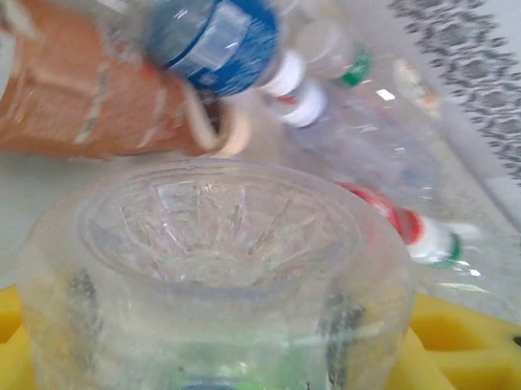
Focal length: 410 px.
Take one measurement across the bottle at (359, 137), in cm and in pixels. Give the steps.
True size ≈ 5.7 cm
Edges: (336, 170), (377, 114)
Size in the image = √((377 - 336)² + (170 - 114)²) = 69 px
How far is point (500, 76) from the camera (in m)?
0.449
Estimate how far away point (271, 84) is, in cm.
24.9
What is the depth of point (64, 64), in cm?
13.6
